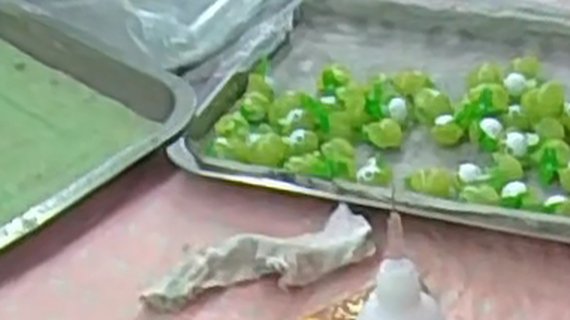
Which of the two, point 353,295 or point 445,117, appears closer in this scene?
point 353,295

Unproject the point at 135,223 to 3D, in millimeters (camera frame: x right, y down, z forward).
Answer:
(-76, 33, 510)

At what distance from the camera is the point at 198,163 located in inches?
20.40

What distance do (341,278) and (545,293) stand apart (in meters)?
0.097

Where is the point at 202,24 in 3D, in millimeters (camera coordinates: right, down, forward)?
(-51, -84, 621)

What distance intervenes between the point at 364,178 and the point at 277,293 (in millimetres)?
78

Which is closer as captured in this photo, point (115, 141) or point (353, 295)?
point (353, 295)

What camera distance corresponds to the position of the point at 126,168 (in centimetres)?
52.2

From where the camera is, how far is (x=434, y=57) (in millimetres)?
615

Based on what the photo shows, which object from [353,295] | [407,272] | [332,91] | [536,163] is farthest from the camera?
[332,91]

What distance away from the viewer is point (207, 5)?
655mm

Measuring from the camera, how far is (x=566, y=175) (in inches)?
19.55

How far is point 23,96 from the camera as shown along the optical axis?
2.019 feet

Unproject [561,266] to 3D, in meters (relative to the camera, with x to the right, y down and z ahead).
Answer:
(0.135, 0.052, 0.469)

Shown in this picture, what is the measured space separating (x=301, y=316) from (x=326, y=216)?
0.066 meters

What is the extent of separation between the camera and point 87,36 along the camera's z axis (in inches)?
24.63

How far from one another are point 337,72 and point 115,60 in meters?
0.132

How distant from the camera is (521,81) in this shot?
0.557 metres

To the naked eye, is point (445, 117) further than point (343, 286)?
Yes

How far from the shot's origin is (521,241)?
0.476 m

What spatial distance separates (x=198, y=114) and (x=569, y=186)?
8.39 inches

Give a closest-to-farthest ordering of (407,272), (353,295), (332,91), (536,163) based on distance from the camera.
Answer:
(407,272) → (353,295) → (536,163) → (332,91)

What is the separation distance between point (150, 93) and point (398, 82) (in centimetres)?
14.5
